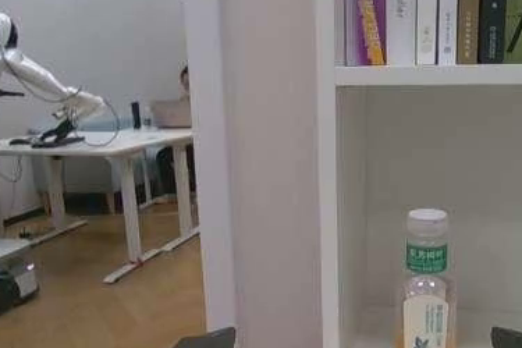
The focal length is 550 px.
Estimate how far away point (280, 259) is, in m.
0.85
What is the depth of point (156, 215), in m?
4.36
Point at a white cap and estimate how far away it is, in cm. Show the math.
Pixel: (425, 222)
Endpoints: (407, 223), (447, 223)
Apparent size = 447 − 407 = 40 px
Real size ≈ 3.9 cm
Distance = focal length × real size / apparent size = 550 × 3.9 / 40 = 53.6 cm
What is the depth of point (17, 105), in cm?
383.3
